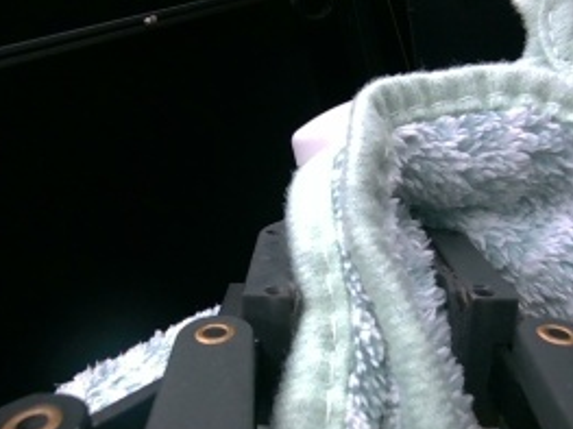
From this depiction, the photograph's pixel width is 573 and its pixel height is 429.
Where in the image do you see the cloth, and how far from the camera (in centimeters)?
(508, 216), 9.1 centimeters

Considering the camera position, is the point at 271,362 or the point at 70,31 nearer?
the point at 271,362

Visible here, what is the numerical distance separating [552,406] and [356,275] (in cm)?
3.4

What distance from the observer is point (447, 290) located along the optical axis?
0.079m

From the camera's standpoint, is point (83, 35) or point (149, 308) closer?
point (83, 35)

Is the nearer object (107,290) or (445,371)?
(445,371)

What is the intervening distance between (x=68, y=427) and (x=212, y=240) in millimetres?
1391

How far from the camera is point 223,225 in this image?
57.22 inches

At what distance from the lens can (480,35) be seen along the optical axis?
62.88 inches

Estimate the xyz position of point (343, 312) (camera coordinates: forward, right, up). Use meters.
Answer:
(0.076, 0.009, -0.016)

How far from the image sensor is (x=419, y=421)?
6.9 centimetres

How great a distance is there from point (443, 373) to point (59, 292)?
49.17 inches

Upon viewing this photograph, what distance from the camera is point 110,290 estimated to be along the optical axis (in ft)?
4.081

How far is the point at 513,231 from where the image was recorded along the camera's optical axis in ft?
0.297

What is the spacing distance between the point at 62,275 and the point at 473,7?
1510mm

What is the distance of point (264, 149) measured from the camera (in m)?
1.537

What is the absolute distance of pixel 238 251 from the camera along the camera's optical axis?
149.4 cm

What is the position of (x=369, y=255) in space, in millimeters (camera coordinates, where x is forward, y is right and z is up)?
(77, 14, -7)
